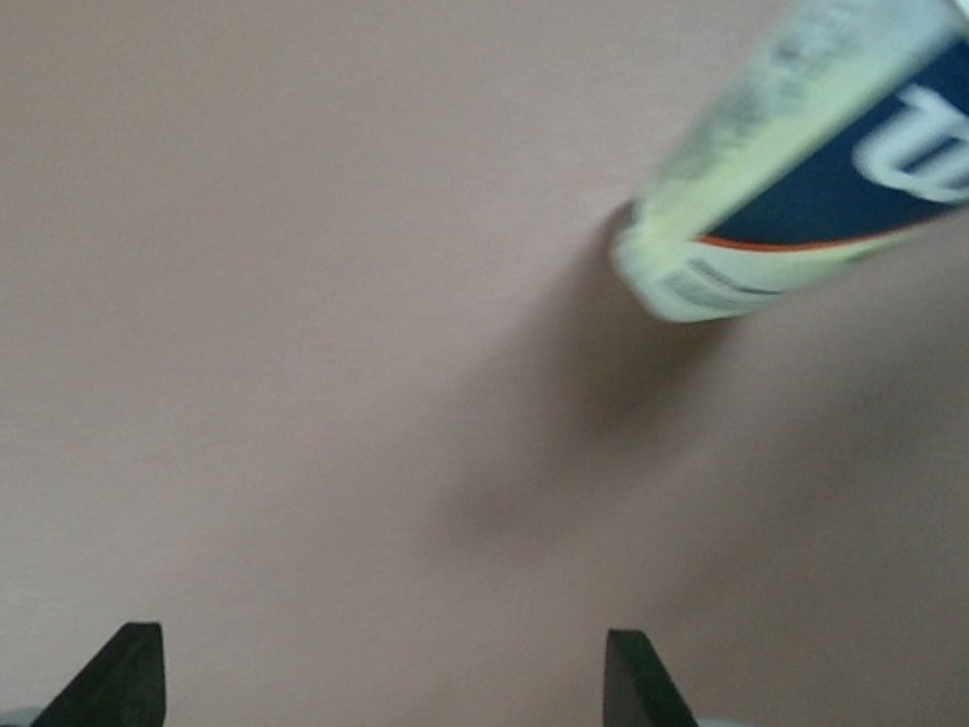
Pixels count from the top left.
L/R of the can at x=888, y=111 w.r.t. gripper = right
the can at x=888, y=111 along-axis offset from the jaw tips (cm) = 1.1
